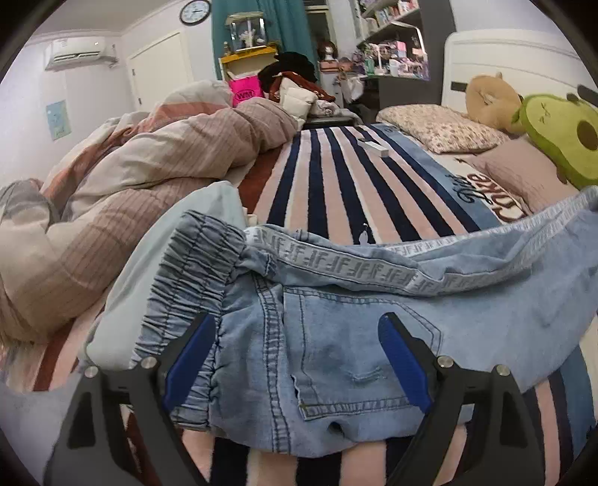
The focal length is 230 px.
### Is it the spot at 161,265 or the spot at 417,145 that's closer to the camera?
spot at 161,265

### How far apart, point to point, are the spot at 417,145 and the spot at 160,371 in cm? A rough figure will do. Just the number.
88

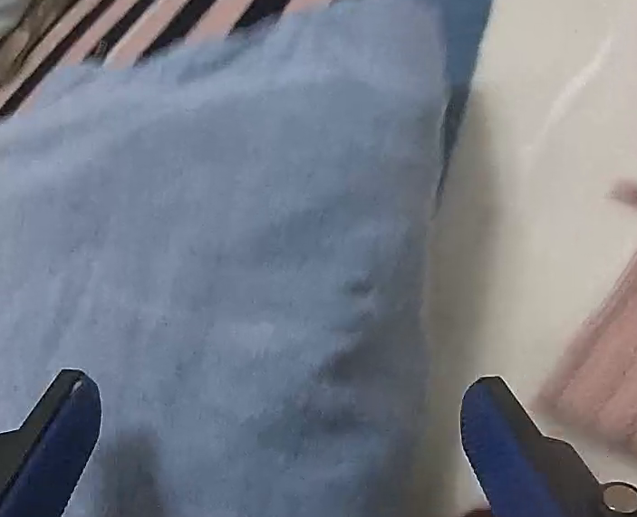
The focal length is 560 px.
### Is it the spot at 525,441 or the spot at 293,503 that's closer to the camera?
spot at 525,441

### How far apart, point to point, are the spot at 503,454 and the spot at 226,116 in cm? A rough figure will do. Just the number.
12

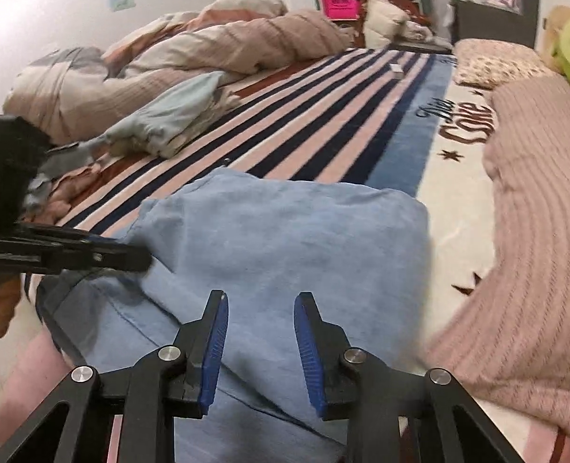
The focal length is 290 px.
### Is it the spot at 84,276 or the spot at 252,450 that's closer to the camera?
spot at 252,450

### How far apart, point to point, are the spot at 421,102 and the spot at 252,450 in cm? A rough figure will do. Just the number.
66

